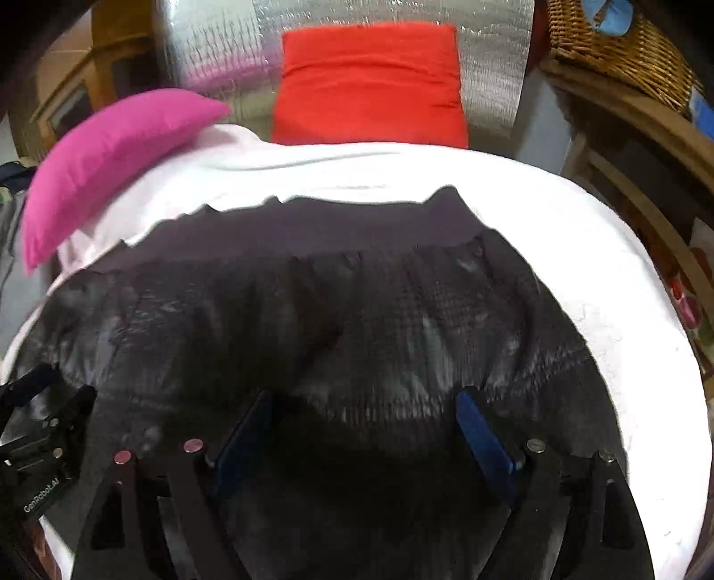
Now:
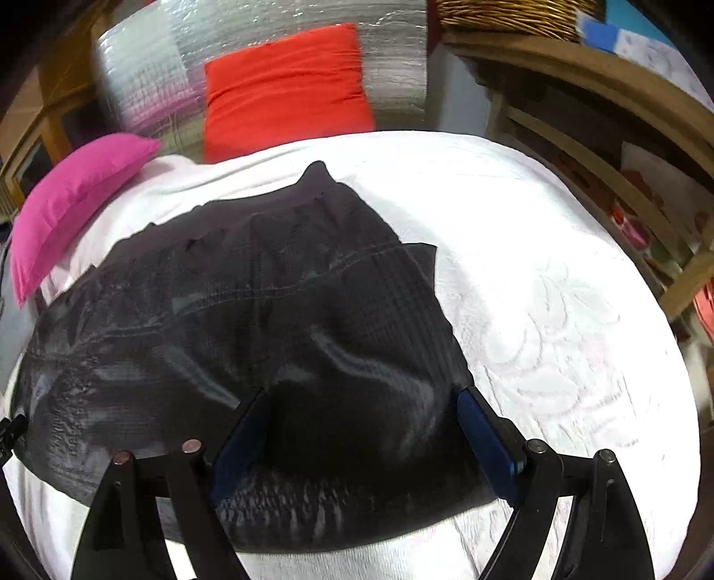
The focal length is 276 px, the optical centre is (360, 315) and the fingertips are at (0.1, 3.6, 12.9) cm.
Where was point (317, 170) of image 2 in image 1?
[451, 199]
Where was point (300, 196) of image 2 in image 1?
[433, 226]
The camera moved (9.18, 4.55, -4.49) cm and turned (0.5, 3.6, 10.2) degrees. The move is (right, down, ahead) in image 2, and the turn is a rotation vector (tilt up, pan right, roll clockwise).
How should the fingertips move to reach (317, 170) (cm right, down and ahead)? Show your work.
In image 1: (451, 199)
Lens distortion: too large to triangulate
Depth by eye ≈ 28.1 cm
Right of the camera ≈ -5.0 cm
Down from the camera ≈ -16.6 cm
From the fingertips = (right, down, depth) − fingertips = (-5.0, -16.6, 28.1) − (0.1, 3.6, 12.9) = (-5.1, -20.2, 15.2) cm
Would closing now pinch that exact spot? no
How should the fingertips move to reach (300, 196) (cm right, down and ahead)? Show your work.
In image 1: (433, 226)
Lens distortion: too large to triangulate
Depth by eye ≈ 25.0 cm
Right of the camera ≈ -6.0 cm
Down from the camera ≈ -11.9 cm
From the fingertips = (right, down, depth) − fingertips = (-6.0, -11.9, 25.0) − (0.1, 3.6, 12.9) = (-6.1, -15.5, 12.1) cm
Would closing now pinch that exact spot? no
